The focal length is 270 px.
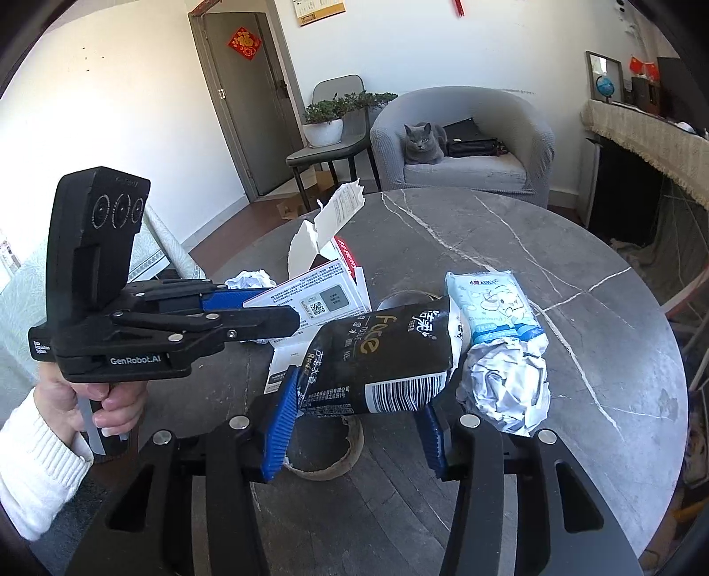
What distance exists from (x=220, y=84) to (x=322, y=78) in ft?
3.562

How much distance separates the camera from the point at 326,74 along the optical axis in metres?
1.237

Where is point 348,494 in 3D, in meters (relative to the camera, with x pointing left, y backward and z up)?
(0.003, -0.110, -0.098)

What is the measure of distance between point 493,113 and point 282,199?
67.50 inches

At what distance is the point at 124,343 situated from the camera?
82mm

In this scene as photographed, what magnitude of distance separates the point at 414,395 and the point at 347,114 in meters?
1.576

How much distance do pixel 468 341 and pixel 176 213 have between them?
221.9 cm

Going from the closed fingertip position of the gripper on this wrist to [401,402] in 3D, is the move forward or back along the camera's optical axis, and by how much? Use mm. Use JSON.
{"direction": "back", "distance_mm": 40}

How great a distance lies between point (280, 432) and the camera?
0.080m

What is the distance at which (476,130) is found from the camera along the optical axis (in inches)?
40.51

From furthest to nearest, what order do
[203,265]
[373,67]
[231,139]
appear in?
[231,139] → [203,265] → [373,67]

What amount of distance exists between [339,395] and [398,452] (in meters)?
0.057

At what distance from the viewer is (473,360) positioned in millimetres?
115

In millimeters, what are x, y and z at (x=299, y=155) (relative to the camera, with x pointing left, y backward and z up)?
(283, -1267, 750)

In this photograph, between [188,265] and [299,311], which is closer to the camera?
[299,311]

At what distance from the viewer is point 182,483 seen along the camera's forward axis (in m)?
0.054

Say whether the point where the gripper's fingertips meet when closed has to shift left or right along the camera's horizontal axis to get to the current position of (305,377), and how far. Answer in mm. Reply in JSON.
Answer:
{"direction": "left", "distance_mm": 22}

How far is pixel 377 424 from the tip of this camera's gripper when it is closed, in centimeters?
3.5

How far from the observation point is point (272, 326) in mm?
140

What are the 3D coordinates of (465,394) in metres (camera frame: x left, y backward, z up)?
(-0.052, -0.114, -0.044)

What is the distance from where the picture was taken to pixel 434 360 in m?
0.088

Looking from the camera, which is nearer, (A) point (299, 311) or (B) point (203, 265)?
(A) point (299, 311)

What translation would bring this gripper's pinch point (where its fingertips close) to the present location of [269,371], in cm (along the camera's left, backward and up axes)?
(5.9, -4.9, -1.4)

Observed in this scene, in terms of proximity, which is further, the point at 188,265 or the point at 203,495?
the point at 188,265

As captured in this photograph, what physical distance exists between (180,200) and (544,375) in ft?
7.489

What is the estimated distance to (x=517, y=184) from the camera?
30.95 inches

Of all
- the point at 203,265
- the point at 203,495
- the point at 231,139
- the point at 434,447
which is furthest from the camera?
the point at 231,139
